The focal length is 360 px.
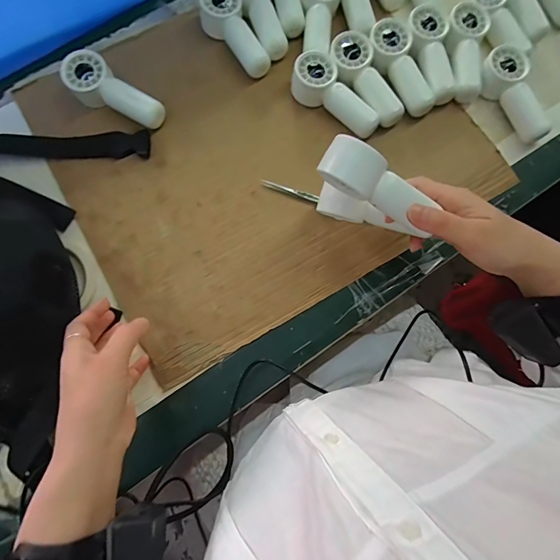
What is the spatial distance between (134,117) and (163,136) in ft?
0.110

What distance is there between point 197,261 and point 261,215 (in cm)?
8.4

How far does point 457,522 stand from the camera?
17.7 centimetres

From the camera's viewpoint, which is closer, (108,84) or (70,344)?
(70,344)

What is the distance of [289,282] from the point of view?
0.378 metres

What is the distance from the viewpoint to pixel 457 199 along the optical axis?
292 millimetres

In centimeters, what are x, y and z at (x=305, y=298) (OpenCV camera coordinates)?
(2.7, 1.9, 37.4)

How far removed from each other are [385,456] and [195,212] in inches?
11.39

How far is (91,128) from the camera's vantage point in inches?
15.67

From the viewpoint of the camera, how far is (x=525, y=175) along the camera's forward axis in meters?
0.405

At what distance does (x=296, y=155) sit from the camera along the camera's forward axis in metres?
0.406

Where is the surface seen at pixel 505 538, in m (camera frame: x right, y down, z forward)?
(0.102, 0.117, 0.163)

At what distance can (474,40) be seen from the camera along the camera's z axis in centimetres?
40.7

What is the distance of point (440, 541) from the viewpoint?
0.562ft

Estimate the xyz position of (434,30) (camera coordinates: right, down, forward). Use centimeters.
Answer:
(17.4, -28.1, 40.5)

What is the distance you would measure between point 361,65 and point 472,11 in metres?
0.151

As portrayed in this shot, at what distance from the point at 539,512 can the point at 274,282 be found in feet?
0.874

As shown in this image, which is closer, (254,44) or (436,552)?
(436,552)

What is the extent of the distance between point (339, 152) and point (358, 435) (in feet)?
0.671

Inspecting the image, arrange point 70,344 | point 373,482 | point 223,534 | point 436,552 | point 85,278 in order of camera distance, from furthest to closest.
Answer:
point 85,278, point 70,344, point 223,534, point 373,482, point 436,552

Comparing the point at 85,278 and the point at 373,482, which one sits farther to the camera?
the point at 85,278

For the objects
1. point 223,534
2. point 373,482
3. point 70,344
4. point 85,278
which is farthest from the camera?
point 85,278

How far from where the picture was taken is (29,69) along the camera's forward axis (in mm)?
426
